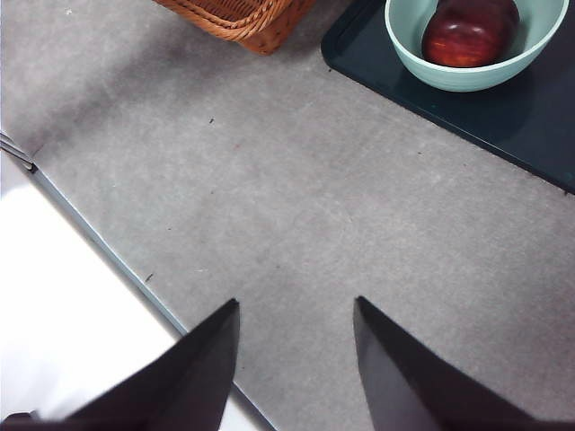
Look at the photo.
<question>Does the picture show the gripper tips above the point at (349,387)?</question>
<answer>yes</answer>
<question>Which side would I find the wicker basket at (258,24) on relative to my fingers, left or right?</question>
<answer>left</answer>
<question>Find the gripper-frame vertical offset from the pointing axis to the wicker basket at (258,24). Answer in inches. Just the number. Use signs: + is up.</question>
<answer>3.8</answer>
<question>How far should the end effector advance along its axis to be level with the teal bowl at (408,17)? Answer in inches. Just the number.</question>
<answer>9.9</answer>
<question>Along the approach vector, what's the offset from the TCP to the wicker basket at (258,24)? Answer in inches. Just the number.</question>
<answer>10.4</answer>
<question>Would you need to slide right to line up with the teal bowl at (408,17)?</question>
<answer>yes</answer>
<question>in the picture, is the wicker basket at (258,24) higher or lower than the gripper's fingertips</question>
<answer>higher</answer>
